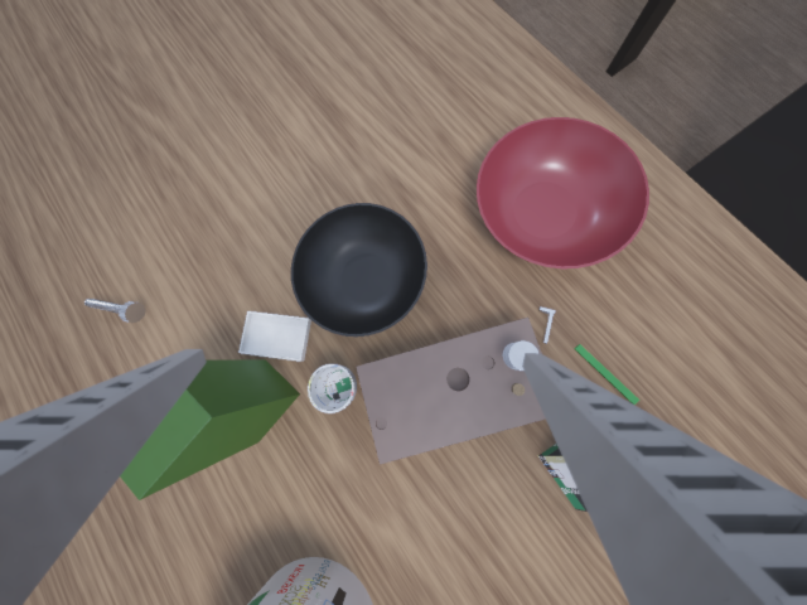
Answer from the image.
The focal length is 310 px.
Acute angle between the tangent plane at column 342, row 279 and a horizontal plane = 3 degrees
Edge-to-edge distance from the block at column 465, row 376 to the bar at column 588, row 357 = 5.1 cm
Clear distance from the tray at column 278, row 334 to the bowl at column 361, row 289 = 2.6 cm
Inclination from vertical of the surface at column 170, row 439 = 90 degrees
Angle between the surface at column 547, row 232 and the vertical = 89 degrees
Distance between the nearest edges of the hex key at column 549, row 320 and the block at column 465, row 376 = 1.7 cm
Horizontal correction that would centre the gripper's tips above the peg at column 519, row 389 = 11.3 cm
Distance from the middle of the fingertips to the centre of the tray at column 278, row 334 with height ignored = 18.6 cm
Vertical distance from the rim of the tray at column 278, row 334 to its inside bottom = 0.8 cm
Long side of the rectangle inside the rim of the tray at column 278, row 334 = 8.0 cm
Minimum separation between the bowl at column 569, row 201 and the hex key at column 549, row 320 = 5.2 cm
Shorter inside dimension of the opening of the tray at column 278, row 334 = 5.1 cm
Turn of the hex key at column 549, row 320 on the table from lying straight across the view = 75 degrees
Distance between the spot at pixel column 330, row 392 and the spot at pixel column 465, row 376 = 16.8 cm
